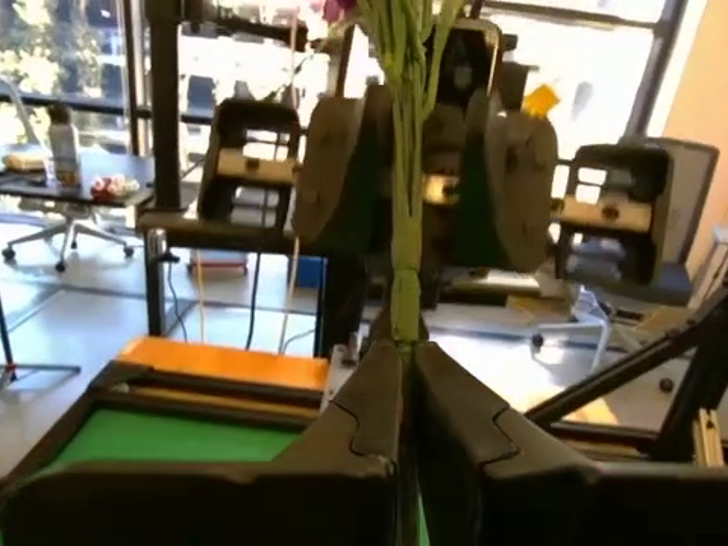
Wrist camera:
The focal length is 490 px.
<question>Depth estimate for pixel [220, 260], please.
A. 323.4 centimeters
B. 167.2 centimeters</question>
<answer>A</answer>
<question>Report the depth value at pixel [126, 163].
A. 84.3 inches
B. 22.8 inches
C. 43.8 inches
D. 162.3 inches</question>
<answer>A</answer>
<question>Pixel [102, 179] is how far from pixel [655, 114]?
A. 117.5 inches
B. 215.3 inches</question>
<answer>A</answer>
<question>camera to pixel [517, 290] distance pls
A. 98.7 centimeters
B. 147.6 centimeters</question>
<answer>A</answer>
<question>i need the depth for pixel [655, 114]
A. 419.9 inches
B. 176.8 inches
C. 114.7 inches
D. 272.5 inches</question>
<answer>C</answer>
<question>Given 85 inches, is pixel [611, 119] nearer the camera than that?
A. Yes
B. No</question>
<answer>B</answer>
